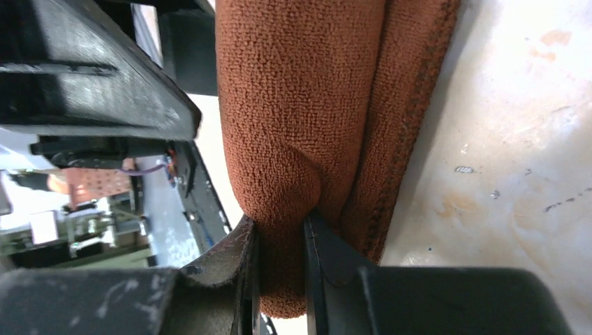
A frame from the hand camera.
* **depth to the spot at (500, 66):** 93 millimeters.
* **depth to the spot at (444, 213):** 115 millimeters.
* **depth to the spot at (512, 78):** 91 millimeters.
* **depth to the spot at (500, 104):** 94 millimeters.
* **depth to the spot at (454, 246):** 114 millimeters.
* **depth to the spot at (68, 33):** 103 millimeters.
